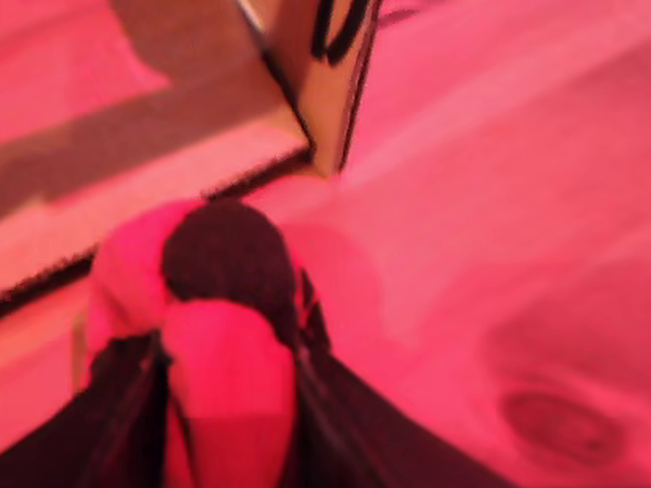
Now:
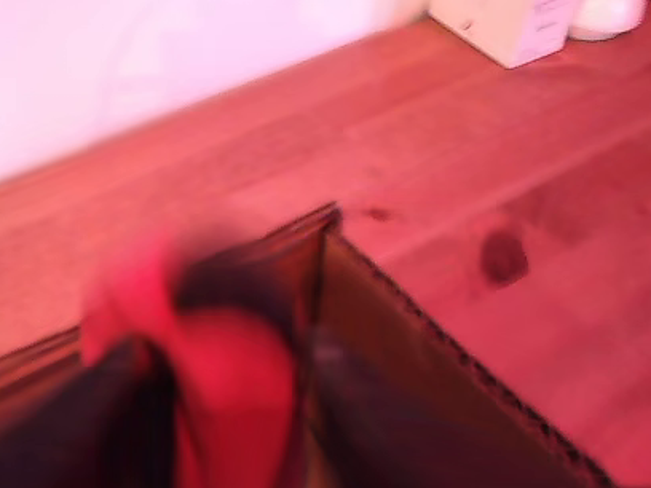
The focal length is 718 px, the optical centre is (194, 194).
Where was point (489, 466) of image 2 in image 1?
on the gripper
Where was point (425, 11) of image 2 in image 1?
out of view
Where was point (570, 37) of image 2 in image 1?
out of view
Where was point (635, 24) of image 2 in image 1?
out of view
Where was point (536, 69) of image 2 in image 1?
out of view
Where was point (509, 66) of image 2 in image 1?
out of view
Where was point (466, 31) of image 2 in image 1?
out of view
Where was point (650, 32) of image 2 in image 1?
out of view
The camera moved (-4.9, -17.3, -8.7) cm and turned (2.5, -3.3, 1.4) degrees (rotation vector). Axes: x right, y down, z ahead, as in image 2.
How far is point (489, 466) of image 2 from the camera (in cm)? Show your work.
Same point in image 1: it moves with the camera, so can't triangulate
Depth ≈ 8.5 cm
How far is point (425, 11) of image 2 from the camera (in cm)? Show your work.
Same point in image 1: out of view, so can't triangulate
Depth ≈ 54.0 cm
